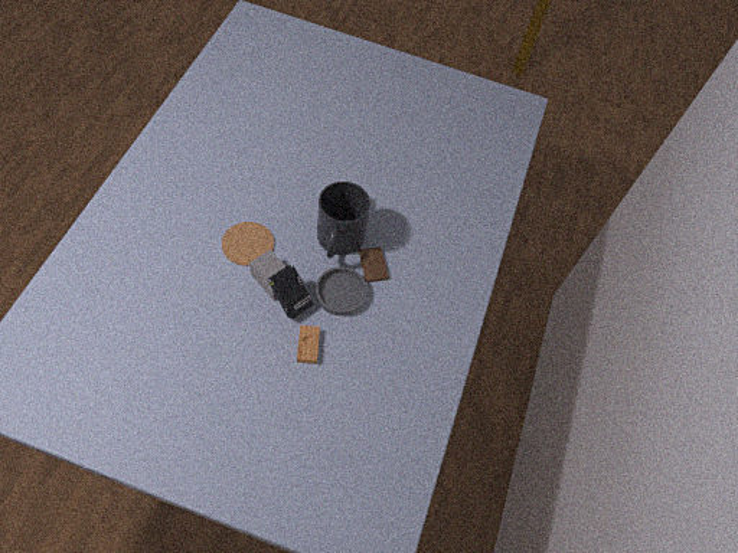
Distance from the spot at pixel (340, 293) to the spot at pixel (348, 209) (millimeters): 162
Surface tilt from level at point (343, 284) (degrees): 0
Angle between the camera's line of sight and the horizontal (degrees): 59
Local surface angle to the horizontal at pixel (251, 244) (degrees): 0
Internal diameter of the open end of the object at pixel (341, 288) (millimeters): 79
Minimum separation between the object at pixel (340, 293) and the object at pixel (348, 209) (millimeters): 16
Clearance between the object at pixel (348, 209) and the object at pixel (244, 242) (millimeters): 77
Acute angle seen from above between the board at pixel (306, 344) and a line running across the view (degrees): 88
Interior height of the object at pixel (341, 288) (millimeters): 13
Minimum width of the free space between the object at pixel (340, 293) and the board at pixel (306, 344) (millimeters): 34
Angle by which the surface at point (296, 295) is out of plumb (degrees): 45
